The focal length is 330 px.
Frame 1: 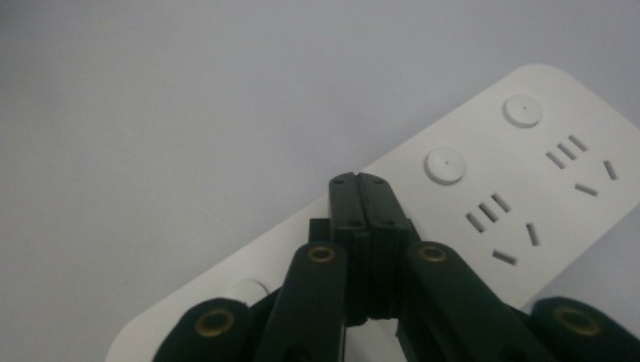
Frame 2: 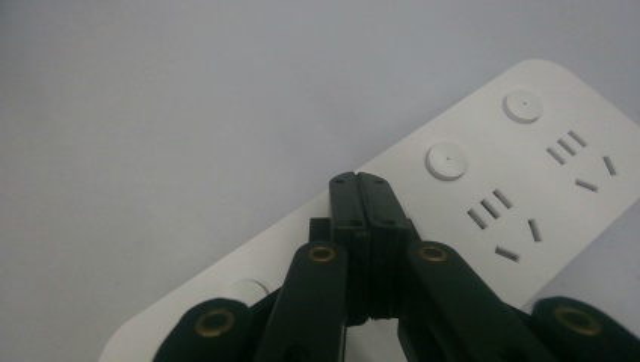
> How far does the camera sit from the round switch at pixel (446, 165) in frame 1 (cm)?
Approx. 12.1 cm
